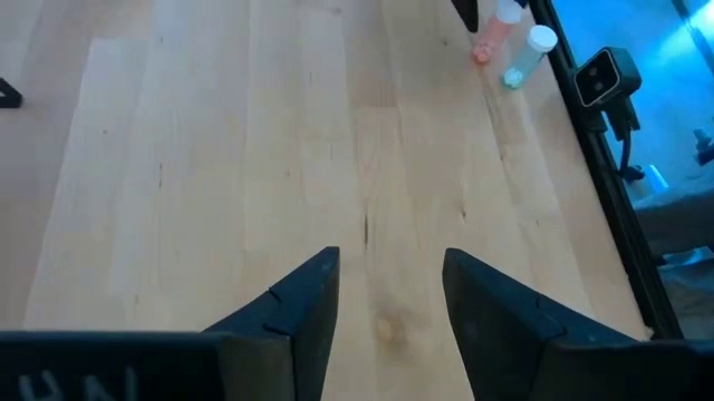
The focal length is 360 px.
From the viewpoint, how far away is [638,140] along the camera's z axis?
1.37m

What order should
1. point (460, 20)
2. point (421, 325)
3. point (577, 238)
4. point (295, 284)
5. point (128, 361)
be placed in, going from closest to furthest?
point (128, 361) < point (295, 284) < point (421, 325) < point (577, 238) < point (460, 20)

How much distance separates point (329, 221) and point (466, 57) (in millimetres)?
247

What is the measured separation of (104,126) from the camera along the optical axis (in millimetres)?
302

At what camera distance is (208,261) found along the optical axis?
0.903 feet

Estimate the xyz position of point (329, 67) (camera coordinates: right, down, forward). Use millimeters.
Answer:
(-30, -138, 362)

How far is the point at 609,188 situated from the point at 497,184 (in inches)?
4.59

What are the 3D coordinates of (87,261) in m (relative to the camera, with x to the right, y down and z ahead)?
(-0.199, 0.041, 0.261)

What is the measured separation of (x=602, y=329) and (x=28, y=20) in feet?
1.57

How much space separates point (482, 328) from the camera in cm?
7.9

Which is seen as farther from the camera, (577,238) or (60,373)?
(577,238)

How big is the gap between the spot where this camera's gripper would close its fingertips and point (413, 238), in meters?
0.20

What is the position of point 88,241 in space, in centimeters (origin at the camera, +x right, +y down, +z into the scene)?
(-20.3, 2.7, 26.7)

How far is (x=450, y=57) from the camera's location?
39.4 centimetres

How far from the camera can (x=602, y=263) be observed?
1.083 feet

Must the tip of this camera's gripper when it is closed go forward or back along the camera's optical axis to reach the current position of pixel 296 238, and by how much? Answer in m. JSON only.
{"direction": "forward", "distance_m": 0.184}

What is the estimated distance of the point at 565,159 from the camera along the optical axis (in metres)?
0.37

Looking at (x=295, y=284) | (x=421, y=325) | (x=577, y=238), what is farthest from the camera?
(x=577, y=238)

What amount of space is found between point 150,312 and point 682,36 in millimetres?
2408

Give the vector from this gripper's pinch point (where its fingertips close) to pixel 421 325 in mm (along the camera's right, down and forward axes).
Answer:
(38, 76, 172)

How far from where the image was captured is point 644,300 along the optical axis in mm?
320

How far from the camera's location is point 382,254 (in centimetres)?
29.9

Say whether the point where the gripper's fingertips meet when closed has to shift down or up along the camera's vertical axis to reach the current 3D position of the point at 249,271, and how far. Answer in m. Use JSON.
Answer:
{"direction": "down", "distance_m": 0.032}

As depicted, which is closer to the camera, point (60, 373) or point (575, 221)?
point (60, 373)

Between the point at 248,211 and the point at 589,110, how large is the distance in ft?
1.16

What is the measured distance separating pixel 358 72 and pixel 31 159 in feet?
0.95

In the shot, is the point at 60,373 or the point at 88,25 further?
the point at 88,25
